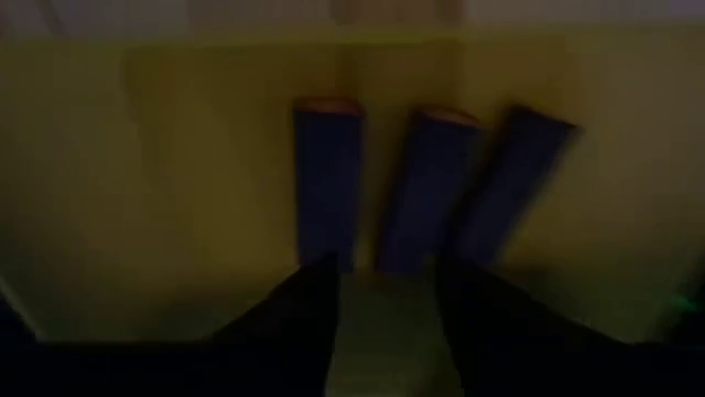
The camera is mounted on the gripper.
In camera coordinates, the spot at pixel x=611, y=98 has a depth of 13.8 centimetres.
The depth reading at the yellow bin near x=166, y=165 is 14.7 centimetres.
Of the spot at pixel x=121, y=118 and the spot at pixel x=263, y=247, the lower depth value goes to the spot at pixel x=121, y=118.
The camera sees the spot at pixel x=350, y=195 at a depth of 12.9 centimetres.
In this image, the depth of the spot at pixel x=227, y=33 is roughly 12.2 centimetres.
